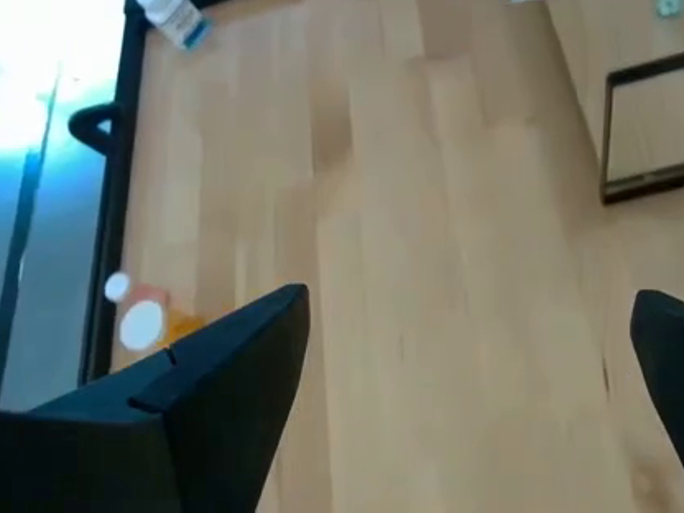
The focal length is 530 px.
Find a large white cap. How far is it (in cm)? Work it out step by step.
Pixel: (143, 318)
Edges: (142, 301), (142, 349)
Size in the image = 349 - 301 = 48 px
Physical size ≈ 4.3 cm
Depth = focal length · physical size / size in the image = 530 · 4.3 / 48 = 47.5 cm
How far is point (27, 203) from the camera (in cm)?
193.2
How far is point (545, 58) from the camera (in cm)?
54.4
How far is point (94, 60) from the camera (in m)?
2.148
